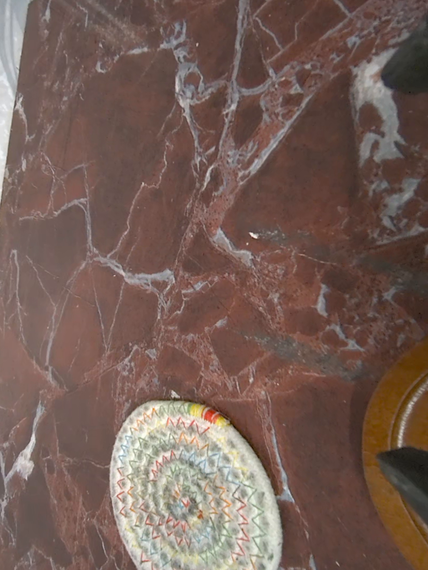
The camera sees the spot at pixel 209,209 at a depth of 21.2 centimetres.
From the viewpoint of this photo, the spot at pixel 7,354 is 32.1 centimetres away.
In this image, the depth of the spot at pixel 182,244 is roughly 22.1 centimetres.
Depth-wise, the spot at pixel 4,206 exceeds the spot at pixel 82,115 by 5.8 centimetres.
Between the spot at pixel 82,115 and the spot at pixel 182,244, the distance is 15.8 centimetres.
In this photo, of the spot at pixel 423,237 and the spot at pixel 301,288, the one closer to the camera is the spot at pixel 423,237.
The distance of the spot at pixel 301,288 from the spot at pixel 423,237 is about 5.2 centimetres.
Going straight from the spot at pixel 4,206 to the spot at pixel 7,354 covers 14.6 centimetres.
